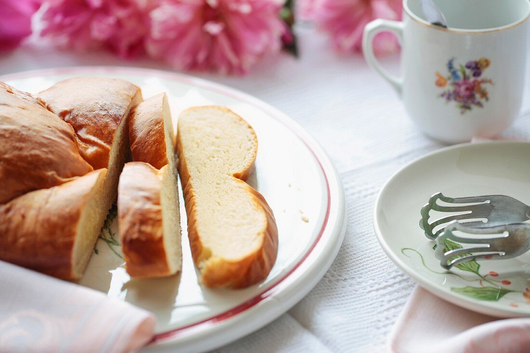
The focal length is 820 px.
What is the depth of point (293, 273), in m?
0.453
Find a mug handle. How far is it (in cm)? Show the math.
Location: (370, 47)
Opposite edges: (377, 19), (399, 96)
Size in the image = √((399 - 377)² + (96 - 19)²) = 80 px
Real size ≈ 5.9 cm
Depth = focal length × real size / size in the image = 820 × 5.9 / 80 = 60.5 cm
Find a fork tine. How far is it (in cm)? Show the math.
Location: (476, 230)
Opposite edges: (445, 228), (508, 230)
Size in the image = √((508 - 445)² + (230 - 228)²) = 63 px
Real size ≈ 3.3 cm
Depth = focal length × real size / size in the image = 820 × 3.3 / 63 = 43.0 cm
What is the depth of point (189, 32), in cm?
67.6
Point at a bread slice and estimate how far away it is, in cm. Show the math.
Location: (151, 193)
Opposite edges: (151, 98), (151, 276)
Size in the image = 276 - 98 = 178 px
Real size ≈ 9.9 cm
Depth = focal length × real size / size in the image = 820 × 9.9 / 178 = 45.6 cm
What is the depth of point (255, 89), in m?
0.682
